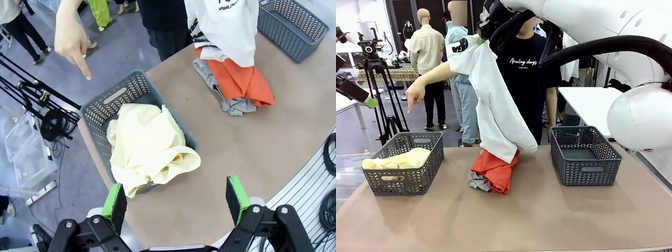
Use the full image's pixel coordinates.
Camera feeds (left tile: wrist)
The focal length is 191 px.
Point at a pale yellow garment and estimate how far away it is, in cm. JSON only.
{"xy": [150, 150], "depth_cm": 46.7}
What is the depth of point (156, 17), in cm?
78.3
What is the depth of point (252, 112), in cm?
56.3
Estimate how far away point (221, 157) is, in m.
0.536
